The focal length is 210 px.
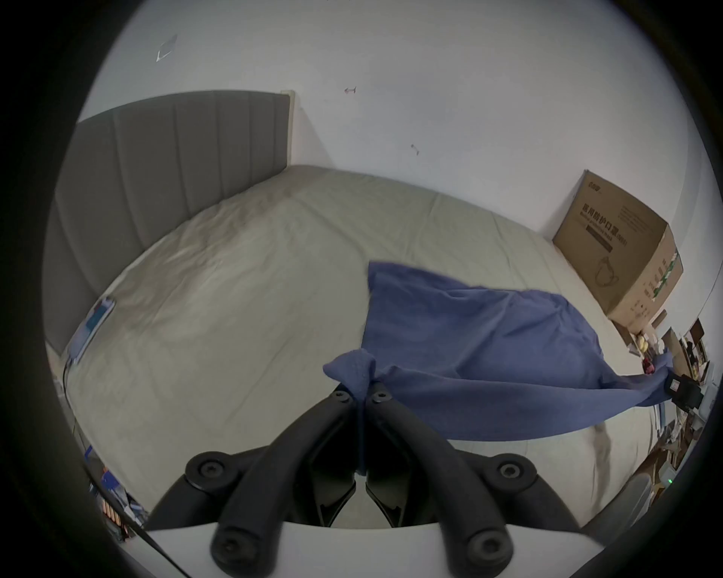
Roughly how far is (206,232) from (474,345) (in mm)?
557

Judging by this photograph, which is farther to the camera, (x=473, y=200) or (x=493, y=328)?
(x=473, y=200)

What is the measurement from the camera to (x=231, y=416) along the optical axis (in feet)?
0.553

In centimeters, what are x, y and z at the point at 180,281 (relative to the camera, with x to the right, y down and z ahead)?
(-30.8, -1.4, 27.9)

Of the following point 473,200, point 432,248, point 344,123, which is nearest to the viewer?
point 432,248

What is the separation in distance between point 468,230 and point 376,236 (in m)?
0.339

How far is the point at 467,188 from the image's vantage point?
853mm

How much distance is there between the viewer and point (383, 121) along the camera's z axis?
72.8 centimetres

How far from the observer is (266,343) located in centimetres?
23.9

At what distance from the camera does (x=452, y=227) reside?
0.586 m

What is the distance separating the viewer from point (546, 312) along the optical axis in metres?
0.347

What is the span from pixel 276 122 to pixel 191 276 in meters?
0.735

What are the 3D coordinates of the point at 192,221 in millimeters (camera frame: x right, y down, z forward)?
(-429, -172, 413)

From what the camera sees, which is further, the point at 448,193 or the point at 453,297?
the point at 448,193

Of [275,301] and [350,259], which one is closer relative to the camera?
[275,301]

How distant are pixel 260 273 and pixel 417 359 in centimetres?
26.9

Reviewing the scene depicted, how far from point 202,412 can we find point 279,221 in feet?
1.352

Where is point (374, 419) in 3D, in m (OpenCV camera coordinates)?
(0.005, 0.051, 0.074)

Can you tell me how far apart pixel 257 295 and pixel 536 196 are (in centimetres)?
123.4

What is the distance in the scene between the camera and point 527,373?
24.5cm

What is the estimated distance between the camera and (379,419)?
7.2 cm

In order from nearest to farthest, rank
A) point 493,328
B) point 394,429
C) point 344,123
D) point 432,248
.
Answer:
point 394,429
point 493,328
point 432,248
point 344,123

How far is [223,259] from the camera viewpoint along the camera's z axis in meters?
0.332
